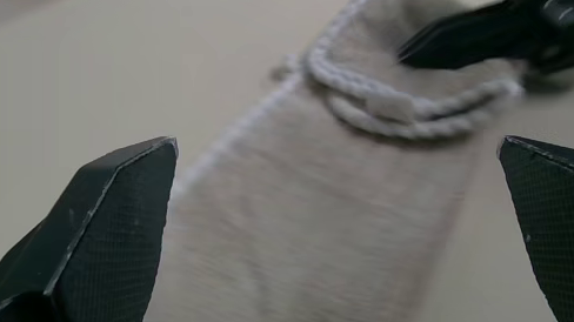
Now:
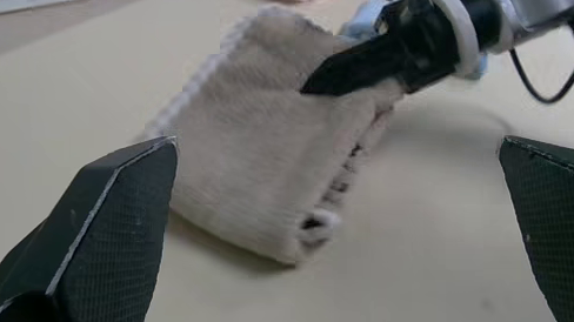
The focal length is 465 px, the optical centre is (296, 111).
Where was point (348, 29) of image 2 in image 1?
out of view
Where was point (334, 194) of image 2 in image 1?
moved
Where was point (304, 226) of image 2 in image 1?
moved
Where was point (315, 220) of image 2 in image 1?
moved
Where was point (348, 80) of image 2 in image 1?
moved
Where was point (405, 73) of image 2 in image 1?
moved
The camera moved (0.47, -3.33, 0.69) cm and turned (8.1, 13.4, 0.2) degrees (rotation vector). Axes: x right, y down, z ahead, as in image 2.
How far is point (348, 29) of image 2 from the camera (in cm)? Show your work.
Match in image 1: out of view, so can't triangulate
Depth: about 50.9 cm
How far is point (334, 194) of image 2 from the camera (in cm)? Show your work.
Match in image 1: it moved, so can't triangulate
Depth: about 27.2 cm
